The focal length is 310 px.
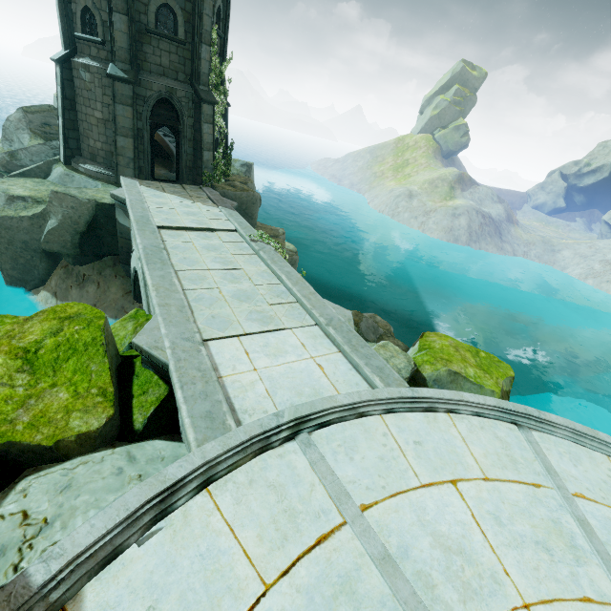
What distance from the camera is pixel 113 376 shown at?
18.2 ft

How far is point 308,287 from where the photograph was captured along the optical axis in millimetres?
8742

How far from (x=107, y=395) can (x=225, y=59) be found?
1827cm

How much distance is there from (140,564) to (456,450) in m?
4.75

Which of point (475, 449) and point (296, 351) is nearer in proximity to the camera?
point (475, 449)

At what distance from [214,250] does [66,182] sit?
1027cm

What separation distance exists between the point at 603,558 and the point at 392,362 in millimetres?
6500

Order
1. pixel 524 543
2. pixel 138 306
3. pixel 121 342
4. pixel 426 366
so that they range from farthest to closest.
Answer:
pixel 138 306 → pixel 426 366 → pixel 121 342 → pixel 524 543

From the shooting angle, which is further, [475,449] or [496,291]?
[496,291]

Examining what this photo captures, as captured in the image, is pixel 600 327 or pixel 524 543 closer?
pixel 524 543

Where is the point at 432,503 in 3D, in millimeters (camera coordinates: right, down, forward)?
(1799, 2796, 4312)

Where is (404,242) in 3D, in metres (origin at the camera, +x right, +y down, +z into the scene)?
(13.46, -8.65, 41.62)

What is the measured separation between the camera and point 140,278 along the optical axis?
349 inches

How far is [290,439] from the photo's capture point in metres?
4.62

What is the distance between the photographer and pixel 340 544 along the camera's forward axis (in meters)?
3.62

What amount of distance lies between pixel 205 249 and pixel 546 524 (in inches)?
391

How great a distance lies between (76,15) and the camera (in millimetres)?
12250

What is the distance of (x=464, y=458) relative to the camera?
5098mm

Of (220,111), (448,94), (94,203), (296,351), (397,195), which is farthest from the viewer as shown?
(448,94)

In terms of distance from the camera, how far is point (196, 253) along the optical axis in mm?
9445

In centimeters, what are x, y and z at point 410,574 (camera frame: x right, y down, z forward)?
(122, 311, 354)

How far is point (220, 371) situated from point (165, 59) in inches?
569

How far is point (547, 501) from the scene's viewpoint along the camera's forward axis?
4766mm
